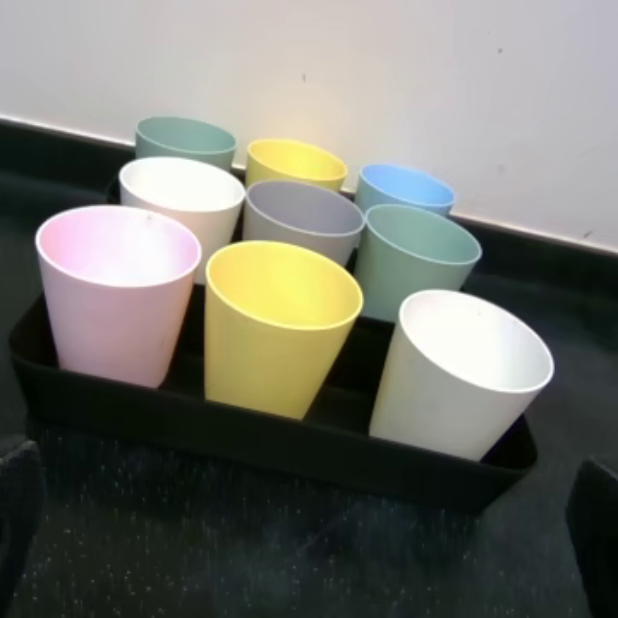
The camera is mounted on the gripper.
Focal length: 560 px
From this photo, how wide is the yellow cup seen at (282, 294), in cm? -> about 7 cm
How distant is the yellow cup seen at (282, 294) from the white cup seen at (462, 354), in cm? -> about 10 cm
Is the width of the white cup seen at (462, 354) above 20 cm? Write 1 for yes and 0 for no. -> 0
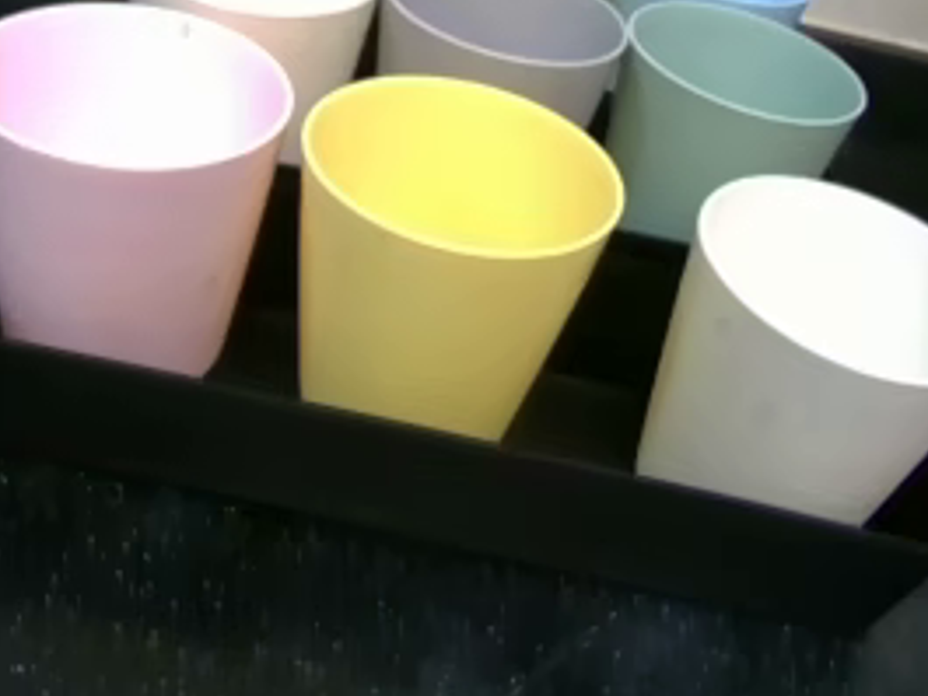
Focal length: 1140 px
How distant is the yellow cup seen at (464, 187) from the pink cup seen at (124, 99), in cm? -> about 9 cm
